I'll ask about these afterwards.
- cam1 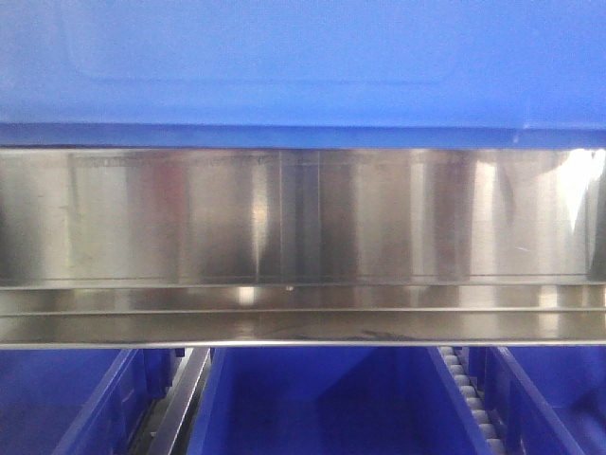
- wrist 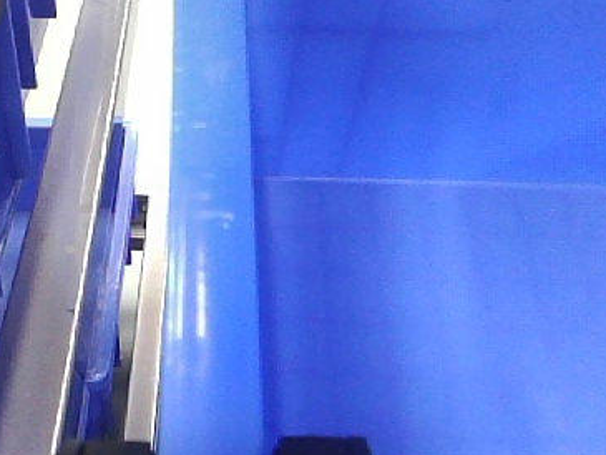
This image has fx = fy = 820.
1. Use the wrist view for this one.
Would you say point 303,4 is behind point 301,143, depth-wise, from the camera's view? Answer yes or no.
No.
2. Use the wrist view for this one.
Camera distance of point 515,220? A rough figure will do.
Approx. 14 in.
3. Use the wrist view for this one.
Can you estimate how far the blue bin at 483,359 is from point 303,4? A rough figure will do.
Approx. 6 in.
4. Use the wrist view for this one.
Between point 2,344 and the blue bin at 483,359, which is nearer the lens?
The blue bin at 483,359.
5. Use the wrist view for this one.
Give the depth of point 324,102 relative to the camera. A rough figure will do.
Approx. 12 in.
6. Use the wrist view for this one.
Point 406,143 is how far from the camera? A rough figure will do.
Approx. 13 in.
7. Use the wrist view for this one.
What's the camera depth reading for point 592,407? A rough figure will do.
Approx. 12 in.
